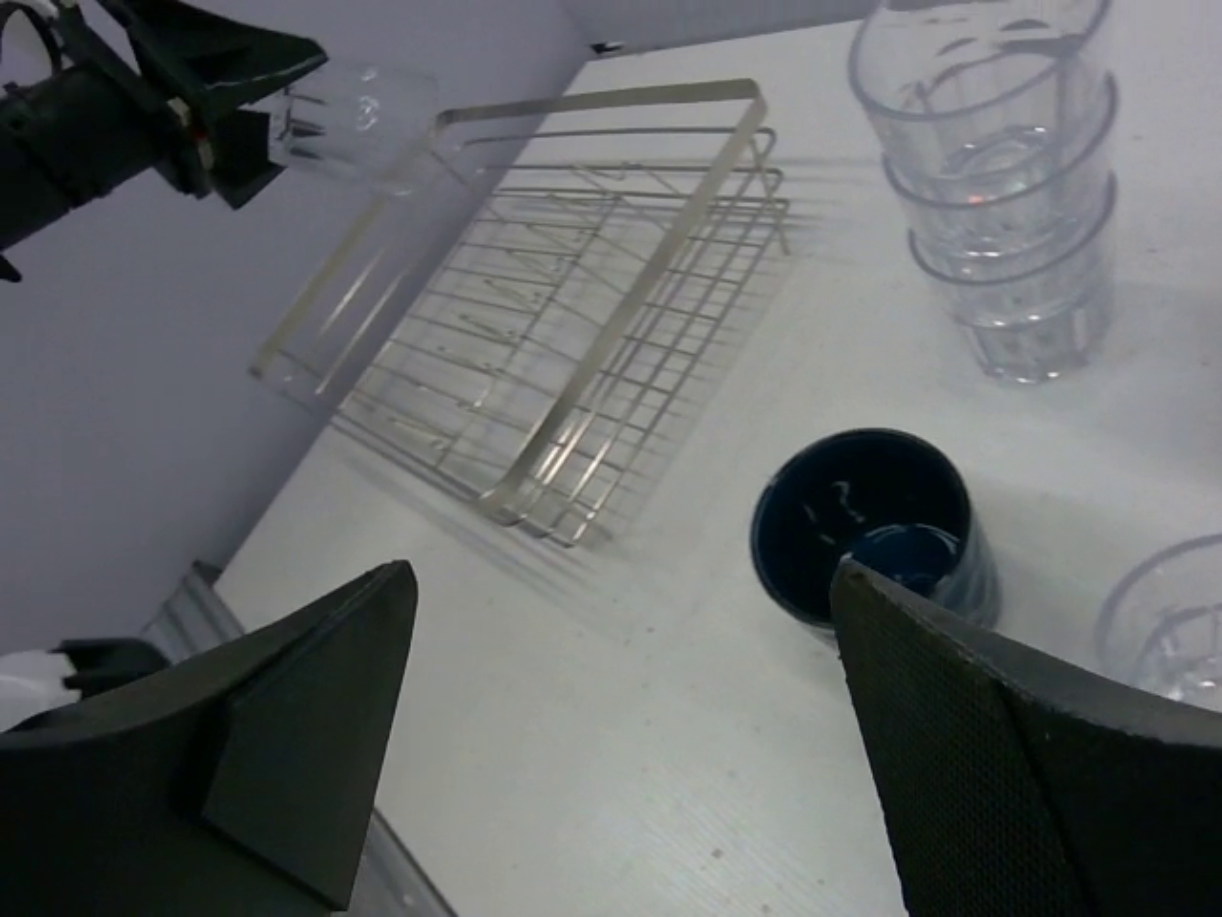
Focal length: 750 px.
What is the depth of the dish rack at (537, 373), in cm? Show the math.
Real span: about 35.3 cm
Edges: (421, 474), (668, 86)
Span in the image = sqrt((668 - 421)^2 + (474 - 86)^2) = 460 px
Depth = focal length * real span / span in the image = 750 * 35.3 / 460 = 57.6 cm
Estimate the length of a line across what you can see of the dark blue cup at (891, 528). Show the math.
Real span: about 9.0 cm
Edges: (753, 530), (978, 527)
Span in the image = sqrt((978 - 753)^2 + (530 - 527)^2) = 225 px
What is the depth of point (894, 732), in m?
0.113
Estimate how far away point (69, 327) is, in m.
0.634
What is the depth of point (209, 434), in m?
0.736
